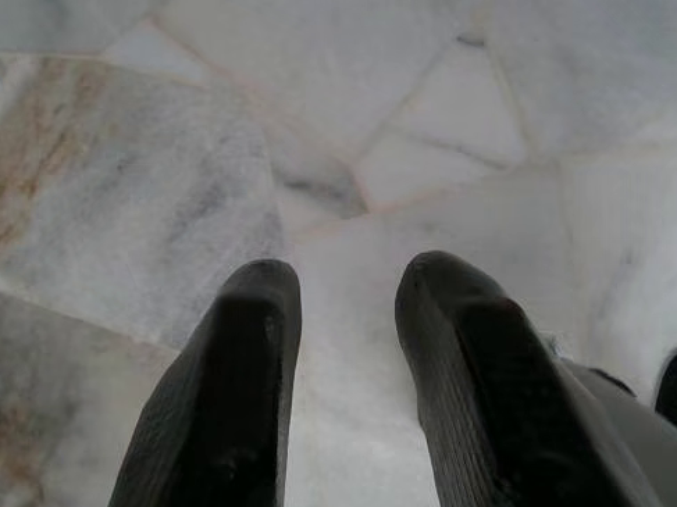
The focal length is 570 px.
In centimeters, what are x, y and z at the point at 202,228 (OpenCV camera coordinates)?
(-17.1, -3.1, 69.8)

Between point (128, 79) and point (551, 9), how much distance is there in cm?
52.4

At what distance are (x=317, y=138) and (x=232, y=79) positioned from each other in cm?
13.2

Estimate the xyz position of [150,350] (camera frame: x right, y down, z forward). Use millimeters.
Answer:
(-240, 124, 708)

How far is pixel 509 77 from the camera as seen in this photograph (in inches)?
26.01

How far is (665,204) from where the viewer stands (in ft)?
2.129

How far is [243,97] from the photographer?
69.1 cm

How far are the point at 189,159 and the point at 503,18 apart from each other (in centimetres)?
41.4

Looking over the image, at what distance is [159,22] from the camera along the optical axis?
0.703 metres

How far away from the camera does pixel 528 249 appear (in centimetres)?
66.0

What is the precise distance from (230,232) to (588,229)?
0.422 metres

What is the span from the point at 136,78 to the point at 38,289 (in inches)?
12.11

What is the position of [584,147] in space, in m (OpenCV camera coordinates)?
(0.281, -0.121, 0.654)

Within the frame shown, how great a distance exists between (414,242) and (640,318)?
26.7 centimetres

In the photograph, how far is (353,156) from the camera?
679 mm

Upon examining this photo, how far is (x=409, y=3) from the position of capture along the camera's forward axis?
67.2 centimetres

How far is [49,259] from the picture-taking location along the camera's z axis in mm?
724

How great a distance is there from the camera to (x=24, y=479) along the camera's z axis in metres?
0.733
